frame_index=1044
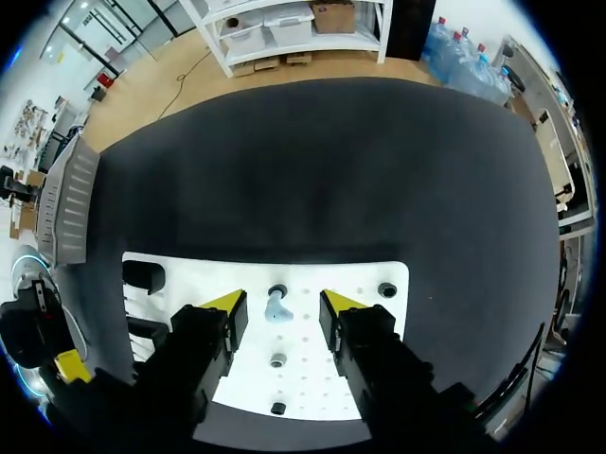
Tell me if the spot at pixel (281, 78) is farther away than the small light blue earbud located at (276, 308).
Yes.
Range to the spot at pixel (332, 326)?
82 millimeters.
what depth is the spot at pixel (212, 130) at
190 millimeters.
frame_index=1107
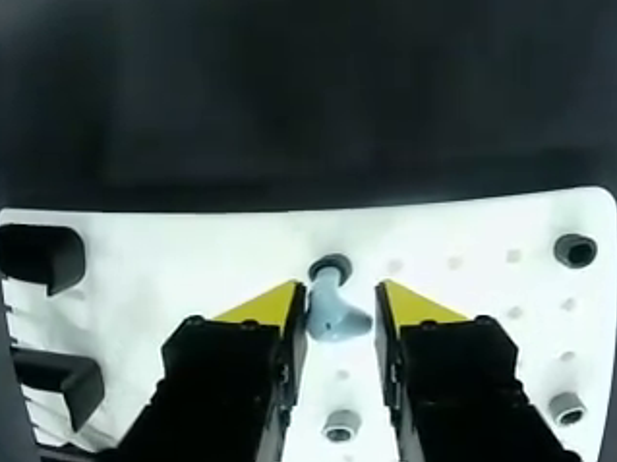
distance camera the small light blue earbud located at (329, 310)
101 millimeters.
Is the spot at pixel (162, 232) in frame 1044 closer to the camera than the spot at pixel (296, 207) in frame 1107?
No.
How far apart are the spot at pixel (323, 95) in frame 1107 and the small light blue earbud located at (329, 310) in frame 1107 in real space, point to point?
80 millimeters.
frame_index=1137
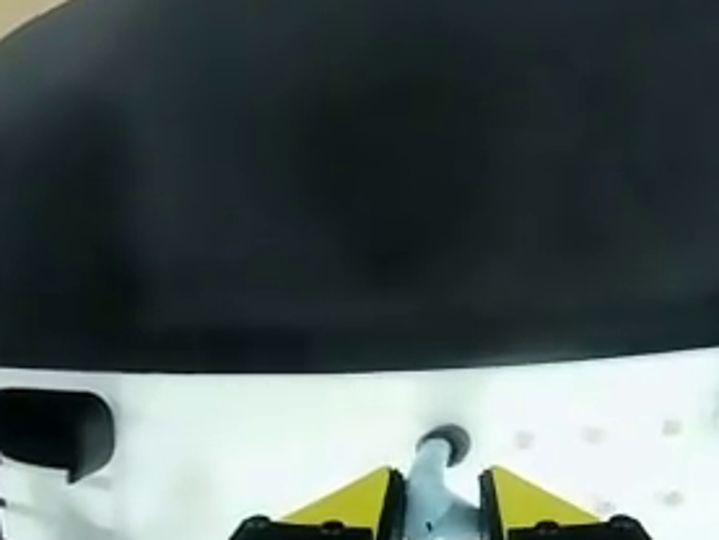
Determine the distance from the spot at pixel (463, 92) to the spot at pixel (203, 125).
94 millimeters.
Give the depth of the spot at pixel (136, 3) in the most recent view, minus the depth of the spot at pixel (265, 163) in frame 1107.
71 millimeters.
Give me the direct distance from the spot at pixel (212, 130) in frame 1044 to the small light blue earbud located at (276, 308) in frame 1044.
187 millimeters.
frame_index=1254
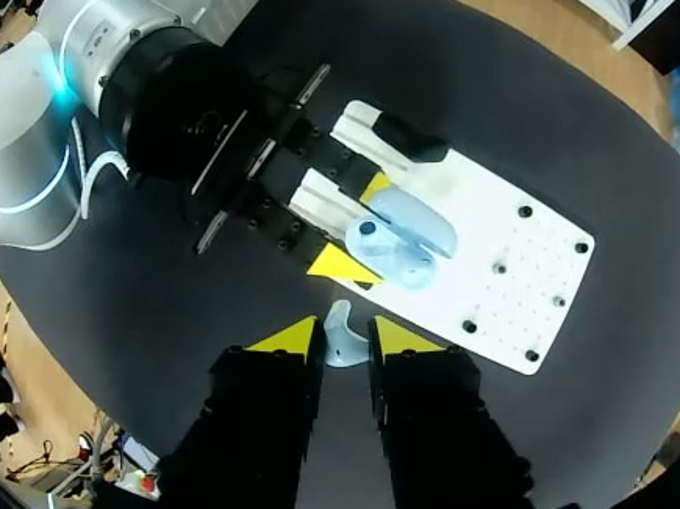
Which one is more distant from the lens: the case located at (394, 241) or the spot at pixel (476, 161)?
The spot at pixel (476, 161).
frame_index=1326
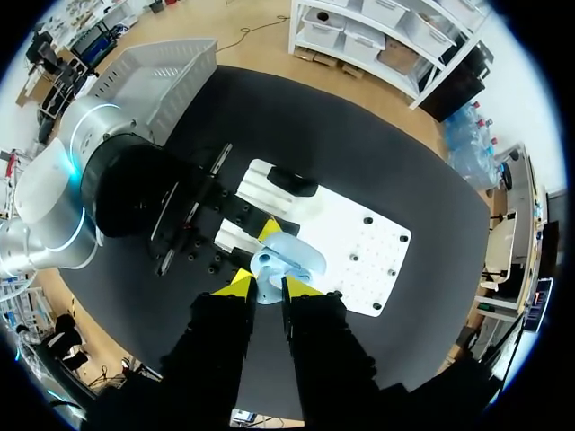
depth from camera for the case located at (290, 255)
121 millimeters.
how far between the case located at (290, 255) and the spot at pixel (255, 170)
184 millimeters.
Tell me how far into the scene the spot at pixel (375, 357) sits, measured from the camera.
244 millimeters.
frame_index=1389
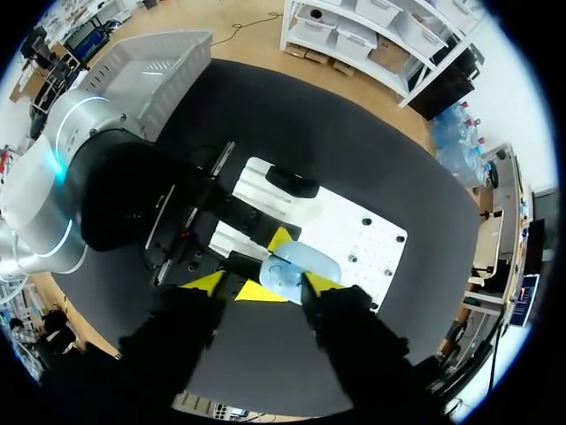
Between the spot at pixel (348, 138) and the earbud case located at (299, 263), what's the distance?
254 millimeters.
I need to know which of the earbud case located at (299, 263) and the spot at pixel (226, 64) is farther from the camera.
The spot at pixel (226, 64).
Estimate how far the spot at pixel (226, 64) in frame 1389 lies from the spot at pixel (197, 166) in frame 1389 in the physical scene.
308 millimeters.
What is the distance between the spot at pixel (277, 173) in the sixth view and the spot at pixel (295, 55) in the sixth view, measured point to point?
1535 millimeters.
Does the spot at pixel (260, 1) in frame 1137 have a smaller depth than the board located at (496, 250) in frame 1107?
No.
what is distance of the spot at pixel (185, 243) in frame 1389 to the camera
126 millimeters.
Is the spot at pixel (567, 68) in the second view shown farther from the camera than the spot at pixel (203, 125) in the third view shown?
No.
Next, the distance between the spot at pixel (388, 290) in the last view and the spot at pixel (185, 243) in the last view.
325 millimeters.
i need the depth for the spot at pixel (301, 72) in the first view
1102 millimeters.
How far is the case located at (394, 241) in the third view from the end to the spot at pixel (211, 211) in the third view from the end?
99 millimeters.
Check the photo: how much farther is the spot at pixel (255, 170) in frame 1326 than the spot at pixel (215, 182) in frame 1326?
134 millimeters.
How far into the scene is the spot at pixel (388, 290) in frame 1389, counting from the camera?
259 millimeters.
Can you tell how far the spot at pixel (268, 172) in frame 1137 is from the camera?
178 millimeters.
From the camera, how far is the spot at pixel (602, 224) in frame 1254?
280 millimeters.
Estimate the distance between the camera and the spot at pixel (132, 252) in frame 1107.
162 millimeters.
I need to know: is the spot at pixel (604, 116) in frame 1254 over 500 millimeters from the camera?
No.
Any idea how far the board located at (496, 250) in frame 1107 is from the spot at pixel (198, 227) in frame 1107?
106 millimeters.
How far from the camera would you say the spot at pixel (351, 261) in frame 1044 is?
145 millimeters.
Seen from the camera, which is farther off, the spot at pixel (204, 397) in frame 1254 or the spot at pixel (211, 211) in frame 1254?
The spot at pixel (204, 397) in frame 1254.
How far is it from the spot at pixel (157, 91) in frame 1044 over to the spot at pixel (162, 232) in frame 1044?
2231 millimeters.
